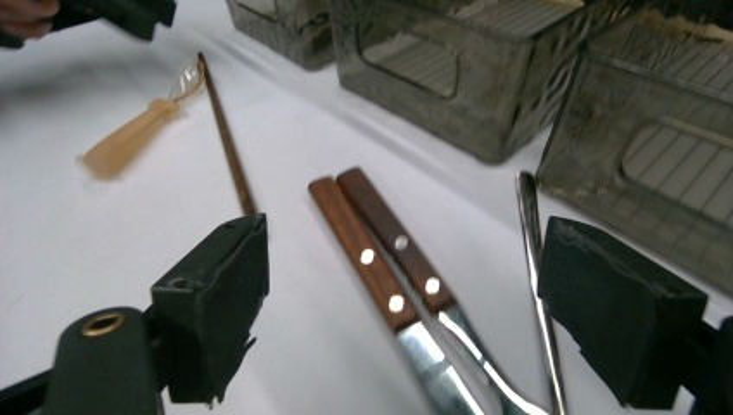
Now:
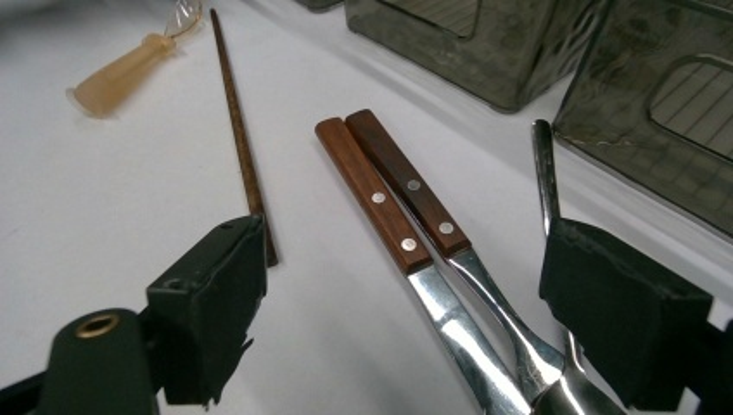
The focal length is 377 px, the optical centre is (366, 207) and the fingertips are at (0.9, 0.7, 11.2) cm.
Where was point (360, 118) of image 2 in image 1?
[350, 175]
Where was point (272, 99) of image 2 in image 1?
[268, 158]
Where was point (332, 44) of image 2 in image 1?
[326, 101]
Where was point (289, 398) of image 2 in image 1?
out of view
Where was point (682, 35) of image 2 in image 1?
[640, 100]
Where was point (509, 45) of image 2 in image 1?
[488, 103]
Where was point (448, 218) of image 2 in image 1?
[435, 273]
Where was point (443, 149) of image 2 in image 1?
[431, 203]
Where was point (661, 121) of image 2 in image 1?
[634, 175]
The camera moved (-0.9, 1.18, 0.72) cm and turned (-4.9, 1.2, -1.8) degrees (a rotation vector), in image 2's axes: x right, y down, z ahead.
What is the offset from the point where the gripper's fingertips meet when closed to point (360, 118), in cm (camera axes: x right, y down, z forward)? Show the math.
In image 1: (350, 175)
Lens distortion: small
With the camera's turn undone = (350, 175) rotated by (4.9, -1.2, 1.8) degrees = (343, 142)
Disparity in y = 142 - 118 = 24 px
Pixels from centre = 142 - 207 = -65 px
Depth = (focal length * move down - pixels from centre * move ahead) / disparity = (377 * 1.18 - (-65) * 0.72) / 24 = (444.86 - (-46.8)) / 24 = 491.66 / 24 = 20.5 cm
Right of the camera = (x - centre x) * depth / focal length = (360 - 366) * 20.5 / 377 = -0.3 cm
Down from the camera = (y - centre y) * depth / focal length = (118 - 207) * 20.5 / 377 = -4.8 cm
From the fingertips = (right, down, depth) - fingertips = (-0.3, -4.8, 20.5) - (0.9, 0.7, 11.2) = (-1.2, -5.5, 9.3) cm
Would the fingertips close on that exact spot? no
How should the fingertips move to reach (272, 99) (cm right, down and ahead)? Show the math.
In image 1: (268, 158)
Lens distortion: small
With the camera's turn undone = (268, 158) rotated by (4.9, -1.2, 1.8) degrees = (260, 121)
Disparity in y = 121 - 99 = 22 px
Pixels from centre = 121 - 207 = -86 px
Depth = (focal length * move down - pixels from centre * move ahead) / disparity = (377 * 1.18 - (-86) * 0.72) / 22 = (444.86 - (-61.92)) / 22 = 506.78 / 22 = 23.0 cm
Right of the camera = (x - centre x) * depth / focal length = (272 - 366) * 23.0 / 377 = -5.7 cm
Down from the camera = (y - centre y) * depth / focal length = (99 - 207) * 23.0 / 377 = -6.6 cm
From the fingertips = (right, down, depth) - fingertips = (-5.7, -6.6, 23.0) - (0.9, 0.7, 11.2) = (-6.6, -7.3, 11.8) cm
Would the fingertips close on that exact spot? no
